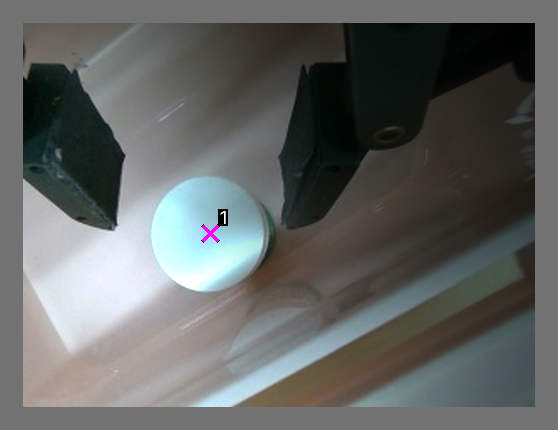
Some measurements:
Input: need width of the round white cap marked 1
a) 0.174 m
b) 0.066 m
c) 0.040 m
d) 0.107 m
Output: c
